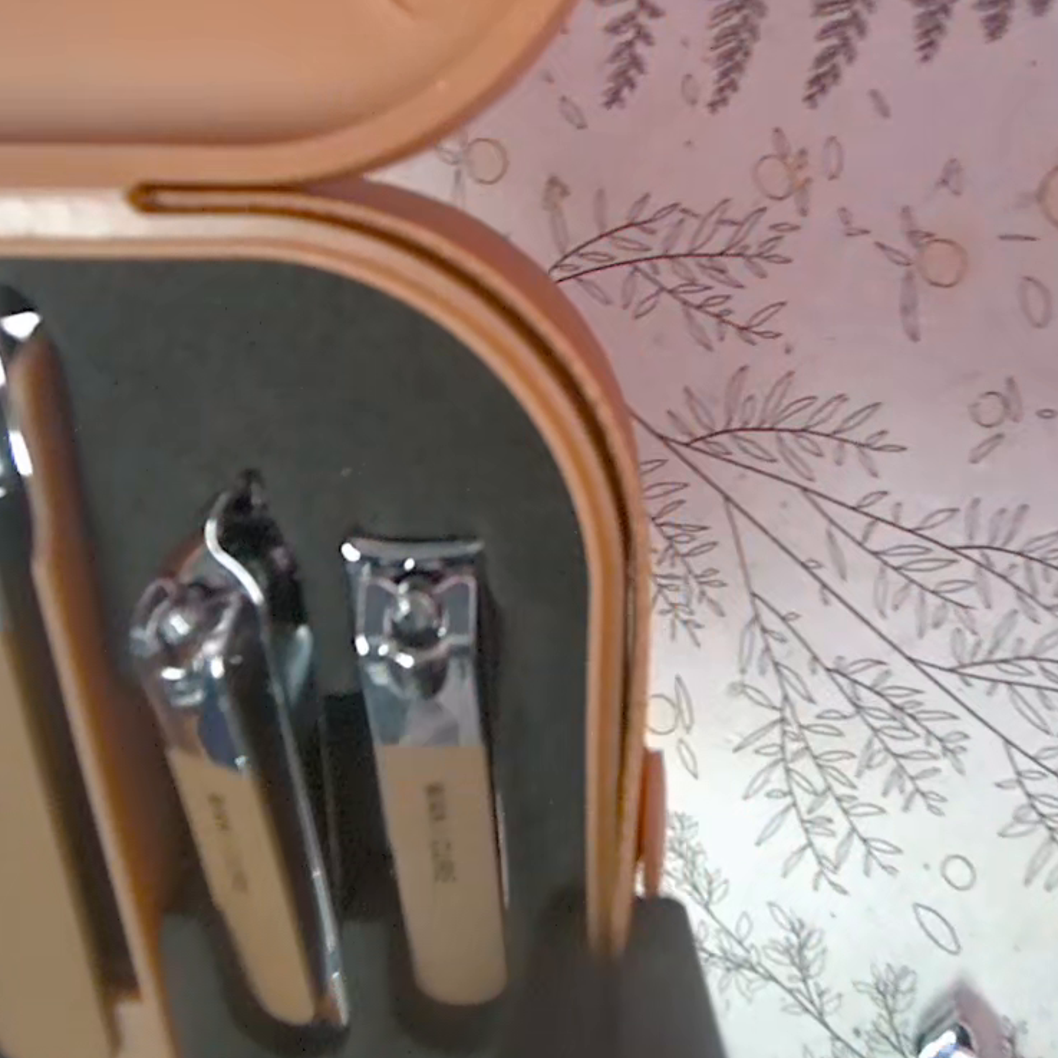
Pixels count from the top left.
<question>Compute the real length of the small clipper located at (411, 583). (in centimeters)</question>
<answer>I'd say 4.8 cm.</answer>
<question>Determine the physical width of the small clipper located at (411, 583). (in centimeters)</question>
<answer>Looks like 1.1 cm.</answer>
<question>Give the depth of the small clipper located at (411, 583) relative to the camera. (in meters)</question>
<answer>Close to 0.089 m.</answer>
